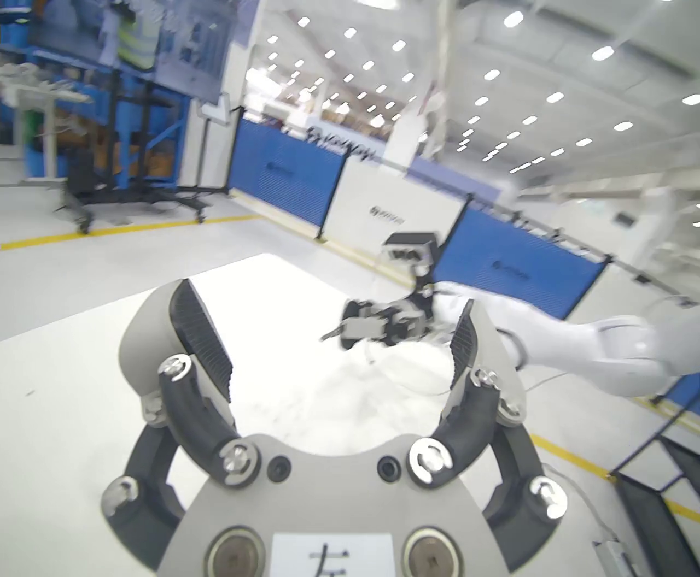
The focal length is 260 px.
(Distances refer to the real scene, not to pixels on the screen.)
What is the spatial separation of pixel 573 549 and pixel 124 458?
5.904 ft

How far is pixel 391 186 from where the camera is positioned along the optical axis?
9.808ft

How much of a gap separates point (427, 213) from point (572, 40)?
4.19 meters

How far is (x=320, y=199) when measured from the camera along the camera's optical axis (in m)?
3.30

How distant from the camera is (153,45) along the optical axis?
5.445ft

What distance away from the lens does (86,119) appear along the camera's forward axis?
80.82 inches

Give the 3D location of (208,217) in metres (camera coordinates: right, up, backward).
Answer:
(-1.373, 0.758, -2.695)

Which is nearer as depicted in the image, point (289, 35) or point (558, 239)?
point (558, 239)

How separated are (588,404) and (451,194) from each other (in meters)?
2.56

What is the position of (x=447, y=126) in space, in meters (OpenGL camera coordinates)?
(2.761, 4.224, -6.566)

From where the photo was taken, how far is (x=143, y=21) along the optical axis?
151.9 centimetres

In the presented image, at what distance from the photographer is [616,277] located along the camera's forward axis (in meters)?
2.69

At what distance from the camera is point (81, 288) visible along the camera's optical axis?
1.26 m

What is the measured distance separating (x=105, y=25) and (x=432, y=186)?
10.155 feet

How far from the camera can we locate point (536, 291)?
2.91 m

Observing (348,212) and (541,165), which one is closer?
(348,212)

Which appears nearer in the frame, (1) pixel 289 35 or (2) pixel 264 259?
(2) pixel 264 259

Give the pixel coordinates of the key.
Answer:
(330, 334)
